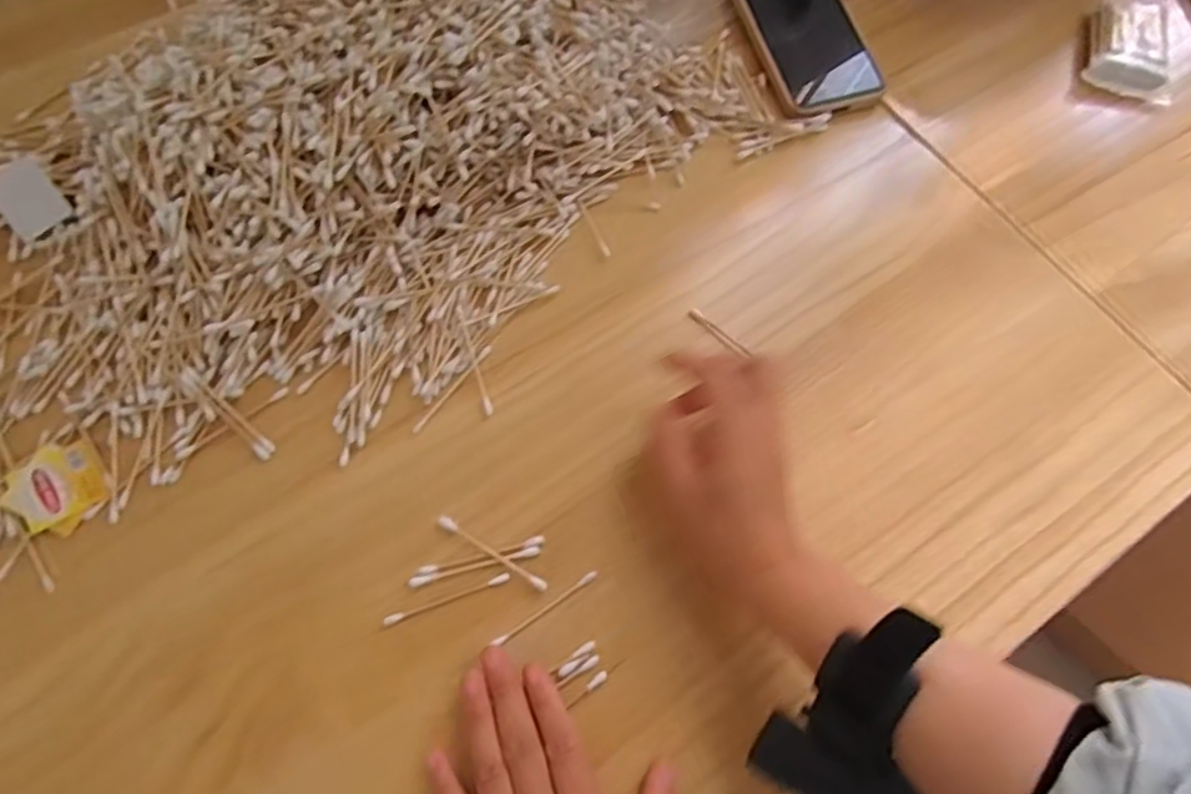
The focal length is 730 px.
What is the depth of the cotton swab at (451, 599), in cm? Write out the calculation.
Edges: (381, 624), (510, 575)
Physical size ≈ 7.5 cm
Apparent size = √((510 - 381)² + (624 - 575)²) = 138 px
Distance from the camera = focal length · physical size / apparent size = 730 · 7.5 / 138 = 39.7 cm
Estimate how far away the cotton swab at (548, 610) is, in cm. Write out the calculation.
Edges: (492, 646), (597, 572)
Physical size ≈ 7.0 cm
Apparent size = √((597 - 492)² + (646 - 572)²) = 128 px
Distance from the camera = focal length · physical size / apparent size = 730 · 7.0 / 128 = 39.9 cm
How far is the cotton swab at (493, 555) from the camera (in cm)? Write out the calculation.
Edges: (437, 517), (547, 589)
Physical size ≈ 7.3 cm
Apparent size = √((547 - 437)² + (589 - 517)²) = 131 px
Distance from the camera = focal length · physical size / apparent size = 730 · 7.3 / 131 = 40.7 cm
